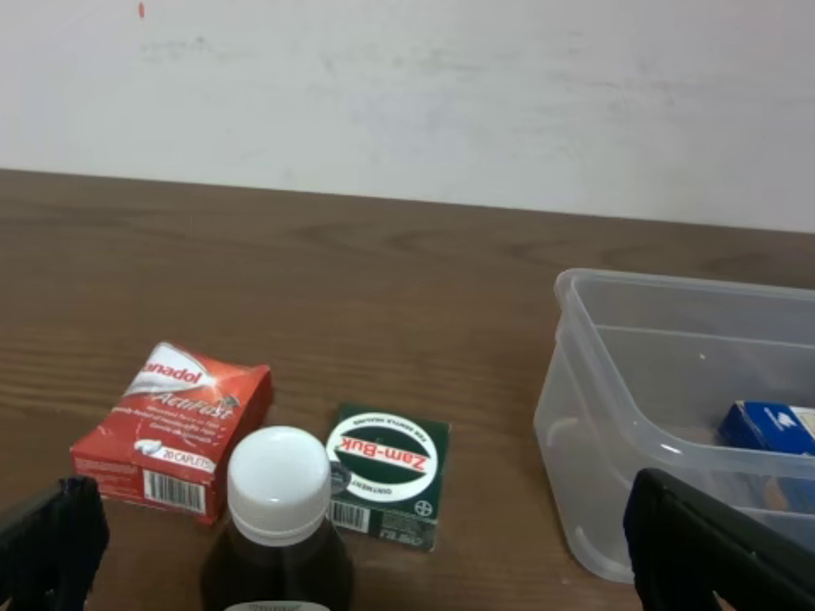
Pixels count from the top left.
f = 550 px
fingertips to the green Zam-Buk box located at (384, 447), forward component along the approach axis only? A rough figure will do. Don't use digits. Fifteen centimetres
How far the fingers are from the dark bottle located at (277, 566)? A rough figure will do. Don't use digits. Eight centimetres
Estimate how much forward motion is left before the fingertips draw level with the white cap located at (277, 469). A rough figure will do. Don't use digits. Five centimetres
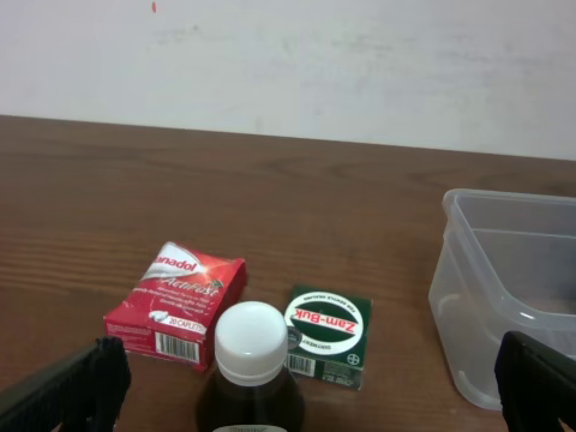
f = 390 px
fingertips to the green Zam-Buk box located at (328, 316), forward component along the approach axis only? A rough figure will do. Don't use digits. Fifteen centimetres
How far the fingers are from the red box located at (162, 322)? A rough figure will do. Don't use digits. Nineteen centimetres
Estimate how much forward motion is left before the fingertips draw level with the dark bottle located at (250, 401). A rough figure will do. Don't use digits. Four centimetres
